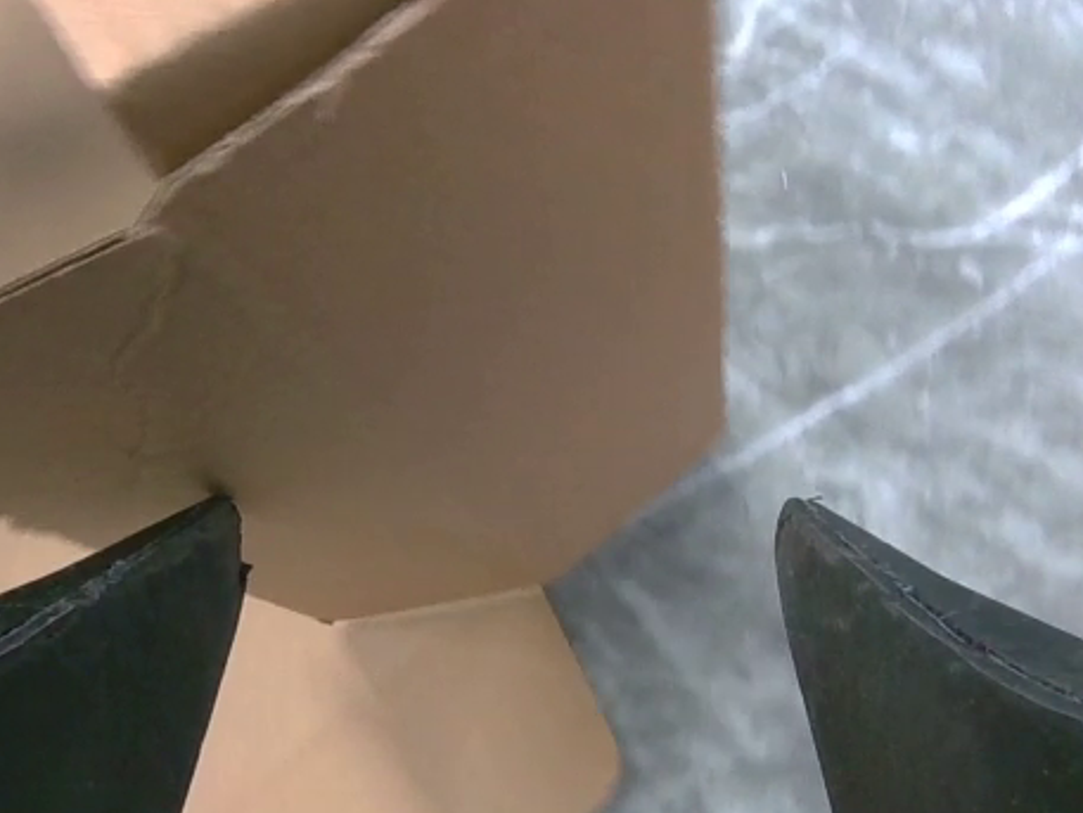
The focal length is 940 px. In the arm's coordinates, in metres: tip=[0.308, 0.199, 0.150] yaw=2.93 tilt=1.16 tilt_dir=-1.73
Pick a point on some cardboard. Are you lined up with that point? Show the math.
Cardboard: at (392, 297)
Spot straight below the gripper: (577, 594)
Error right in the picture ~ -0.009 m
Error up in the picture ~ 0.023 m
Picture right, in the arm's axes = (cos(yaw), sin(yaw)) = (cos(2.93), sin(2.93)) = (-0.978, 0.210)
Picture up, in the arm's axes = (-sin(yaw), cos(yaw)) = (-0.210, -0.978)
Move = error right * picture right + error up * picture up = -0.009 * (-0.978, 0.210) + 0.023 * (-0.210, -0.978) = (0.004, -0.024) m
Goal = tip + move = (0.308, 0.199) + (0.004, -0.024) = (0.312, 0.175) m
Length of the move = sqrt(0.004**2 + (-0.024)**2) = 0.024 m
Lined up (within 0.02 m)? 0.024 >= 0.02, so no
